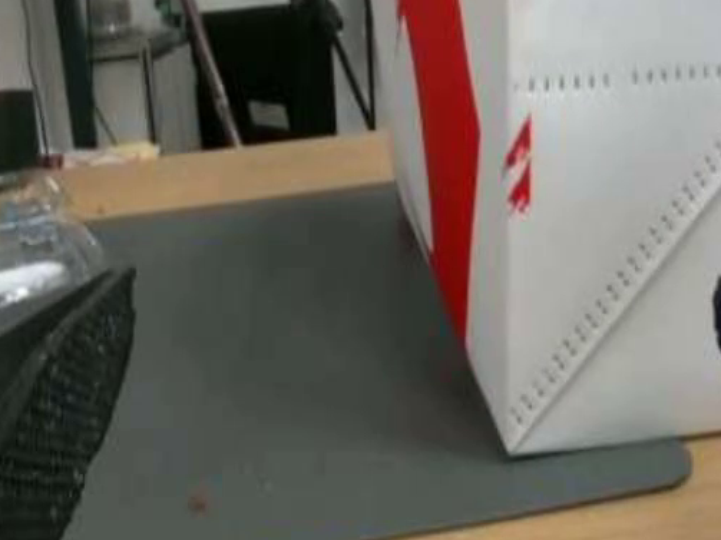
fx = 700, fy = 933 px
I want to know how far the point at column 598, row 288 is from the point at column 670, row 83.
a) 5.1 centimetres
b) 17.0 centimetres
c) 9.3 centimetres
a

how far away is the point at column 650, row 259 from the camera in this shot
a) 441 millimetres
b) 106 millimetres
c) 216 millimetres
c

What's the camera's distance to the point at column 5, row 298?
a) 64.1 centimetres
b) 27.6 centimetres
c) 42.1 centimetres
c

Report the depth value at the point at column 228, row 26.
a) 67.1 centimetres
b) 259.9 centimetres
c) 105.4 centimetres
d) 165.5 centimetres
b

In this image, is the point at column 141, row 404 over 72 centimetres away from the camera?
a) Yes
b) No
b

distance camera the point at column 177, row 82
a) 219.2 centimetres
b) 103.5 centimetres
a

